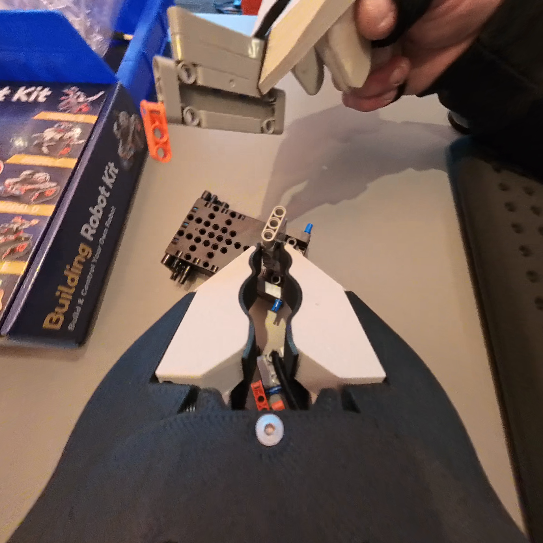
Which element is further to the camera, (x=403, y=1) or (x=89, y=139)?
(x=89, y=139)

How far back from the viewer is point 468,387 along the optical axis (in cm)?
16.9

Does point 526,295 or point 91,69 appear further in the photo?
point 91,69

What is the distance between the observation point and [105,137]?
18.7cm

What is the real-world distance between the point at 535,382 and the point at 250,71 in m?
0.26

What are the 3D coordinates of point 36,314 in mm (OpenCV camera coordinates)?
(-145, 27, 140)

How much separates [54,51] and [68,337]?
225mm

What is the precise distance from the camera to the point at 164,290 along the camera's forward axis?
0.20m

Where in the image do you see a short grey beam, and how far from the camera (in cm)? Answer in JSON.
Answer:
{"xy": [272, 226], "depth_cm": 12.8}

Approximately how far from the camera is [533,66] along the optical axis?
6.15 inches

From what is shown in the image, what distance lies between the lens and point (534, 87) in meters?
0.16

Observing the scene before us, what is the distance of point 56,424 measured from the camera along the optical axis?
16.2 centimetres

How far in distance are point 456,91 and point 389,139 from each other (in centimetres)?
6.9

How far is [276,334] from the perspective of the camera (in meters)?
0.18

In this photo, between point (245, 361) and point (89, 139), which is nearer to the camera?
point (245, 361)

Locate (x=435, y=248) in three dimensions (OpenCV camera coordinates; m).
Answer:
(0.151, -0.021, 0.209)

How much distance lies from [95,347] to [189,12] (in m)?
0.21

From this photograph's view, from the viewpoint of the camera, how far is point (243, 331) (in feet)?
0.25
